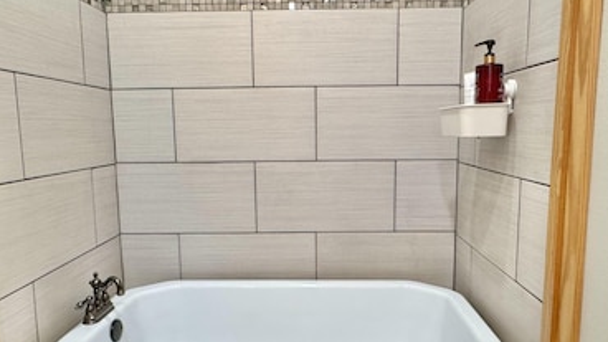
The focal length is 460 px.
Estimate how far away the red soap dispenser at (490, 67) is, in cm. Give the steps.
Edges: (489, 39), (489, 103)
True span ≈ 21.2 cm
Apparent span = 103 − 39 = 64 px
Depth = focal length × true span / apparent span = 460 × 21.2 / 64 = 152.4 cm
